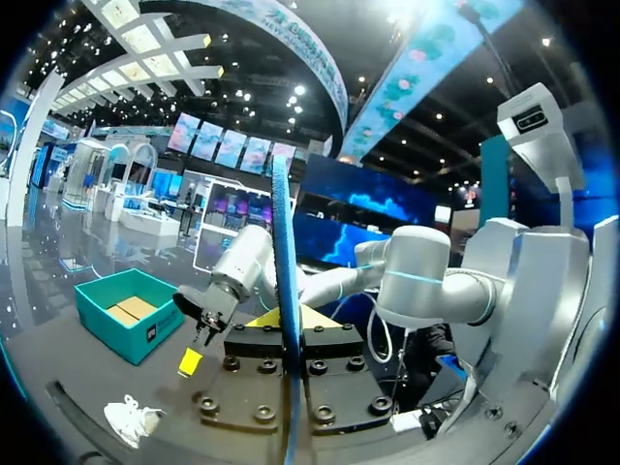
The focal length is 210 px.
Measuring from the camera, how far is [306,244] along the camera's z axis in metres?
2.410

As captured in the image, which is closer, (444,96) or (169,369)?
(169,369)

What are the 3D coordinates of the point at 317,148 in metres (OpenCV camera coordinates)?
(0.481, -2.796, 6.511)

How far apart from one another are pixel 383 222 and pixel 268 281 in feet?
7.711

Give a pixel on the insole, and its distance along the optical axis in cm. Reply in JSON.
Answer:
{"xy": [287, 291], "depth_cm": 8.7}

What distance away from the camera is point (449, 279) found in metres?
0.320

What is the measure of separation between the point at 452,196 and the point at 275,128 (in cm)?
701.7

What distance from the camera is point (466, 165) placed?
4944 millimetres

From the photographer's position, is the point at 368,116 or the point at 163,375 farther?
the point at 368,116

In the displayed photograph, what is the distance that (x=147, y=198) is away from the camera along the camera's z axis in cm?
424.3

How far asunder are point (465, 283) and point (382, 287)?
18.7 cm

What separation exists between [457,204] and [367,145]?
4096mm

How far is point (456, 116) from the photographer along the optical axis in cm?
351.5

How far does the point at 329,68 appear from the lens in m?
3.422

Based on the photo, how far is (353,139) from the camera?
563.0cm

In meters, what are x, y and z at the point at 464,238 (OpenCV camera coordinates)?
(5.457, 0.238, 5.352)

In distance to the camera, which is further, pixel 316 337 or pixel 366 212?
pixel 366 212

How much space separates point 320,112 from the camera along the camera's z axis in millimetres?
5181
